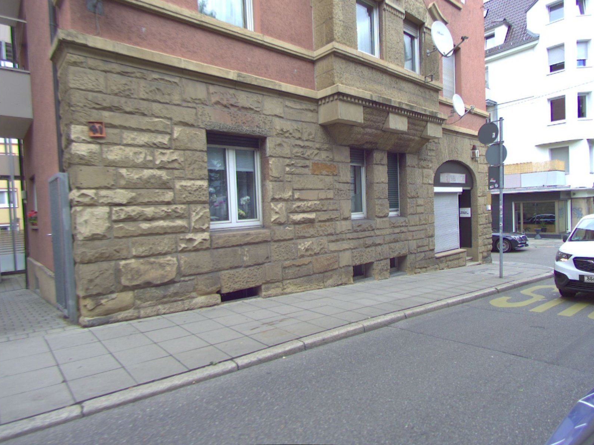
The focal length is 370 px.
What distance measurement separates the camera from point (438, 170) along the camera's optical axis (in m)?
11.7

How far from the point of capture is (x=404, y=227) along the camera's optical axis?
1013 cm

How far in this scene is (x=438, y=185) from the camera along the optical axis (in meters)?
11.5

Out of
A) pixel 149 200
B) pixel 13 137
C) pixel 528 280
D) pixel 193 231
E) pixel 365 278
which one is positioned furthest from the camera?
pixel 13 137

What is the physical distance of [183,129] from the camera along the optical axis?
5945mm

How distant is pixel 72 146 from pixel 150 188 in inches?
45.6

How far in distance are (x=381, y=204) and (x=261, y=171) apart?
362 cm

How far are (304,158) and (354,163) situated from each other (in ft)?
6.70

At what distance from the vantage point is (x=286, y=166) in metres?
7.41

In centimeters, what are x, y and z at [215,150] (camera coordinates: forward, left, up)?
(685, 152, 130)

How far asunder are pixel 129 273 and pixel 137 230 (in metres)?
0.61

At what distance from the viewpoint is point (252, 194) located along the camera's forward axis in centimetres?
770

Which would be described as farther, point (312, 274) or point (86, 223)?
point (312, 274)

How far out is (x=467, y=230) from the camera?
13.7m

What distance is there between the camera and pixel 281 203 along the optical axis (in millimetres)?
7277

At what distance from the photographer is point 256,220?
24.1 feet

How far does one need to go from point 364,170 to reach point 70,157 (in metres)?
6.64

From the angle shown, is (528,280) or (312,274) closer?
(312,274)

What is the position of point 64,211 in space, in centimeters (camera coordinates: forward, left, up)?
(515, 327, 15)

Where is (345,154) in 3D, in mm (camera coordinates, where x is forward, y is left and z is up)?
(8542, -1115, 1514)

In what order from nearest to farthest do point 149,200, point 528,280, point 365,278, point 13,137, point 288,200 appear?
point 149,200 → point 288,200 → point 365,278 → point 528,280 → point 13,137

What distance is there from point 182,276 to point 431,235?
787 centimetres
